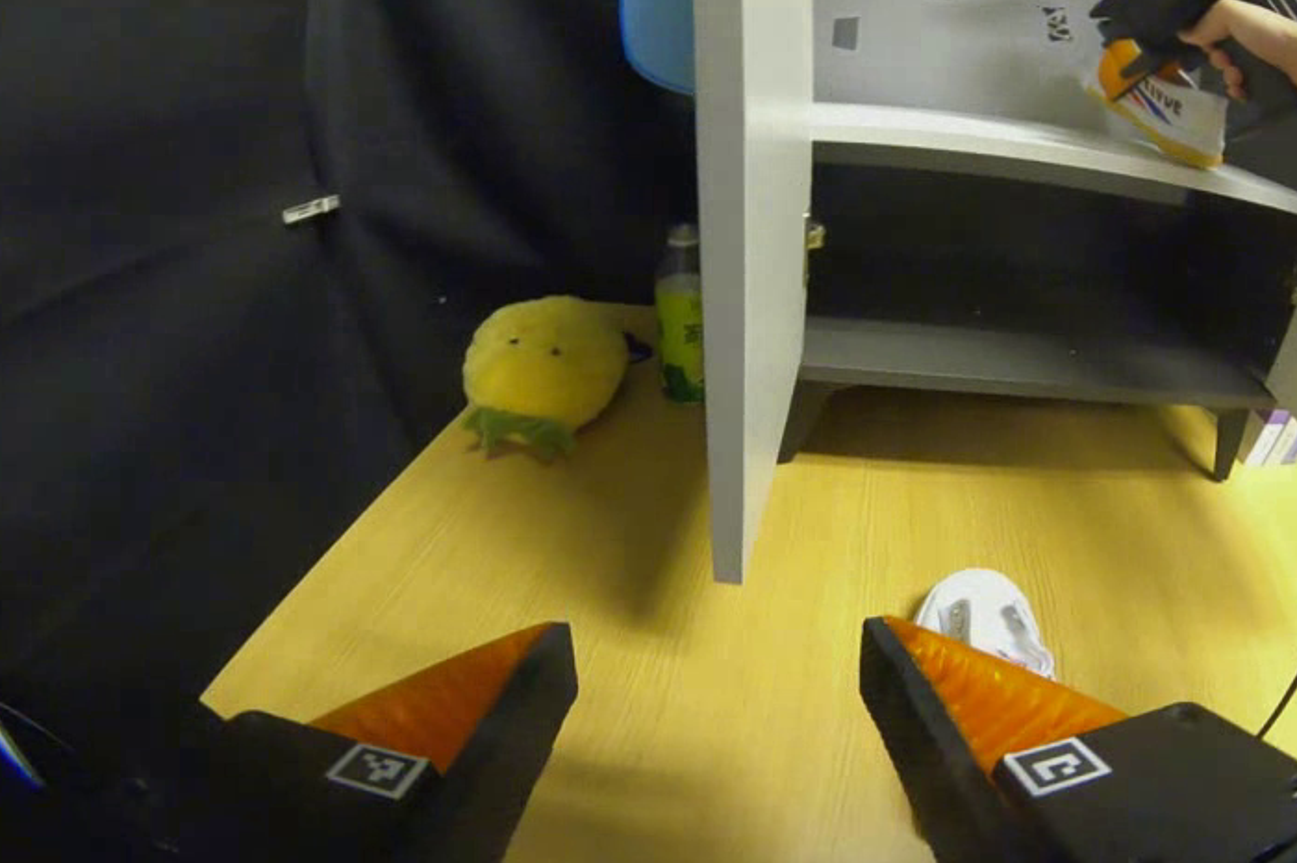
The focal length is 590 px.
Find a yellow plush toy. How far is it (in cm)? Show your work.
Location: (543, 354)
Opposite edges: (464, 376), (621, 376)
Size in the image = 621 - 464 = 157 px
Actual size ≈ 15.8 cm
Depth = focal length · actual size / size in the image = 590 · 15.8 / 157 = 59.4 cm
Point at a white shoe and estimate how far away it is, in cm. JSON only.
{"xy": [973, 610], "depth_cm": 29.7}
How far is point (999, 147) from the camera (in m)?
0.354
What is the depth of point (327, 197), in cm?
76.1
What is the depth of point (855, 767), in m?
0.258
